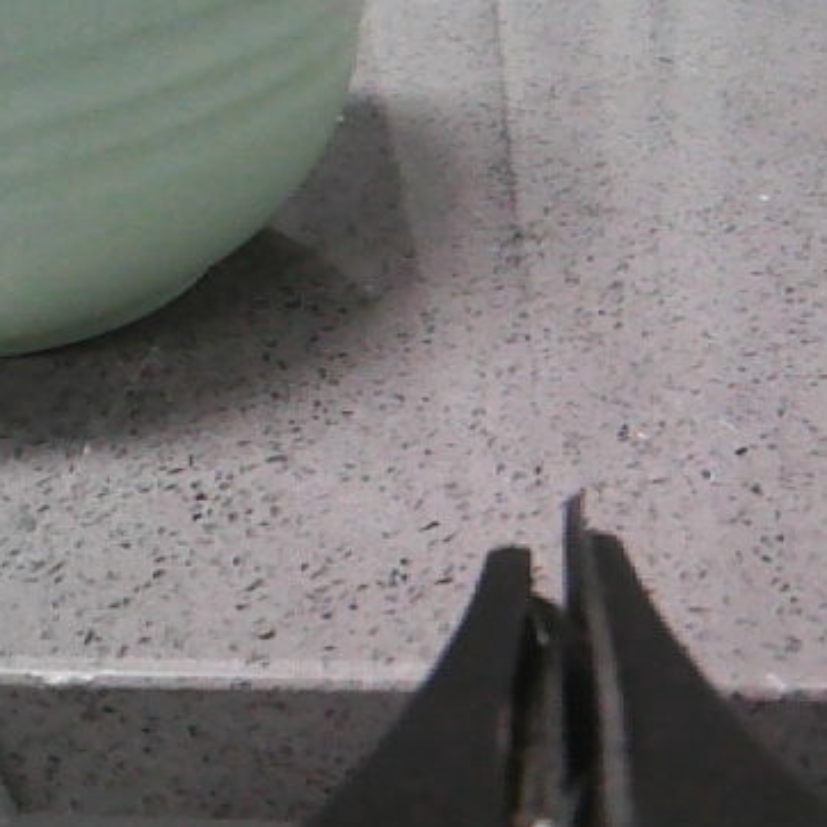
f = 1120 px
Operator: what is distance of the bowl at (110, 97) to the camera
A: 7.9 inches
B: 4.7 inches
Robot: A: 7.9 inches
Operator: Up or down, going by the wrist camera, to point the end effector at the bowl at (110, 97)?
A: up
B: down
Robot: A: up
Operator: Which direction and how far sideways to align the fingertips with the bowl at (110, 97)?
A: right: 3.1 inches
B: left: 3.1 inches
Robot: B: left: 3.1 inches
